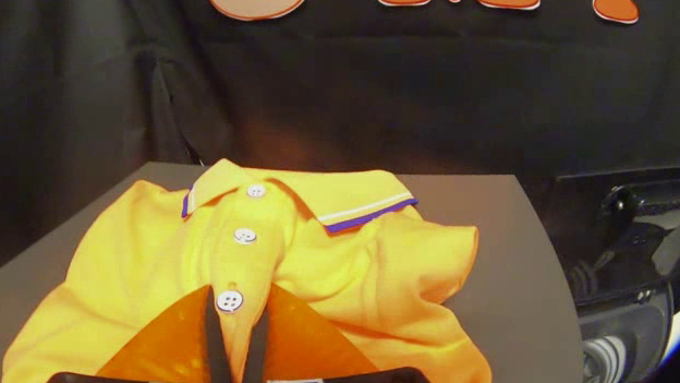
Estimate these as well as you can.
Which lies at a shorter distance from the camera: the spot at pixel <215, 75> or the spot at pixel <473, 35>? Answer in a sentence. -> In the depth comparison of the spot at pixel <215, 75> and the spot at pixel <473, 35>, the closer one is the spot at pixel <473, 35>.
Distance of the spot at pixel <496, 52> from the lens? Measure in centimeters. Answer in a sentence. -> The spot at pixel <496, 52> has a depth from the camera of 67.5 centimetres.
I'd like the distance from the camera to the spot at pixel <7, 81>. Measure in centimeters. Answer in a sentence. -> The spot at pixel <7, 81> appears at a camera distance of 41.6 centimetres.
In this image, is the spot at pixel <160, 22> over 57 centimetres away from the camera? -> Yep
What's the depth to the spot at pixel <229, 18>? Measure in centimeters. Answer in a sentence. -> The z-distance from the camera to the spot at pixel <229, 18> is 72.3 centimetres.
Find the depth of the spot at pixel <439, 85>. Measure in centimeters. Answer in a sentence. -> The range from the camera to the spot at pixel <439, 85> is 74.8 centimetres.
